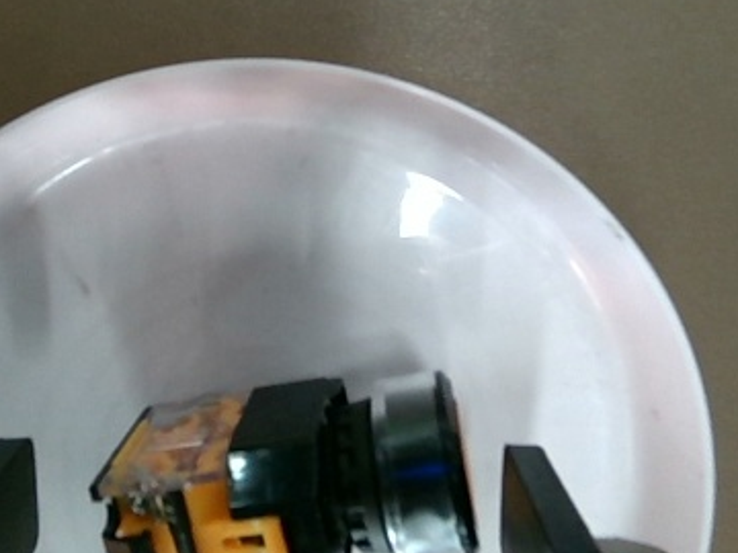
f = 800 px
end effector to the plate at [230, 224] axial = 7 mm
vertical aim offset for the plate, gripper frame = 49 mm up
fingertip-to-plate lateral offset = 10 mm to the left
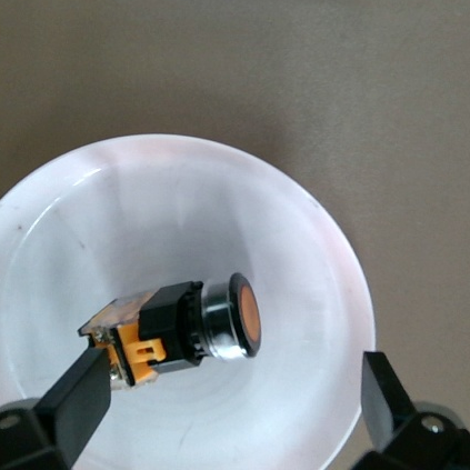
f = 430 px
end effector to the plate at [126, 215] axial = 38 mm
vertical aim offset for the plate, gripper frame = 51 mm up
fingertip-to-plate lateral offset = 53 mm to the left
